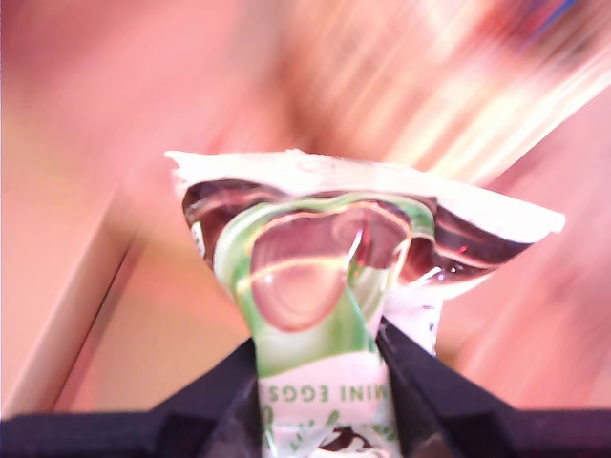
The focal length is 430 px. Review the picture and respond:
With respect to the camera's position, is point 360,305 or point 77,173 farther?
point 77,173

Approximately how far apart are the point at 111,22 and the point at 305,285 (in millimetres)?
306

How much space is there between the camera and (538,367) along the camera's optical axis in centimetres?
32.9

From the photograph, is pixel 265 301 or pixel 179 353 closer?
pixel 265 301

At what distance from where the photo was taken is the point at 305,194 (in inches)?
4.50

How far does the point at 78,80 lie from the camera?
0.294 m

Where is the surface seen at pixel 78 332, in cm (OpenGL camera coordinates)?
(-13.3, -5.6, -24.7)

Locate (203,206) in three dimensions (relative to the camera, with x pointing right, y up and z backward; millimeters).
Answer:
(-29, 7, -117)

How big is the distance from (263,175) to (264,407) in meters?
0.060

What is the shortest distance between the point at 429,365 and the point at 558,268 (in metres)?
0.319

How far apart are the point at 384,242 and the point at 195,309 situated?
19.7 centimetres

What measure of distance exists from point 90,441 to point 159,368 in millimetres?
219

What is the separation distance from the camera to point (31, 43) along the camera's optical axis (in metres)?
0.292

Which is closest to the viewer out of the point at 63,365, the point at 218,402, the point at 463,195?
the point at 218,402

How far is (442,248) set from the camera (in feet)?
0.362

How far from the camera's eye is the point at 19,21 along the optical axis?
0.293 metres

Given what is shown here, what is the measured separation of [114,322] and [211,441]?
212 mm

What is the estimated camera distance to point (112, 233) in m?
0.274

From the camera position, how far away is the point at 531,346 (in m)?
0.333

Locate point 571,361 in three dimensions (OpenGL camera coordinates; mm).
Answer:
(202, -99, -338)

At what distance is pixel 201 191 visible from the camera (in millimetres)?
119

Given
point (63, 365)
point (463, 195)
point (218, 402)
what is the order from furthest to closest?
point (63, 365)
point (463, 195)
point (218, 402)
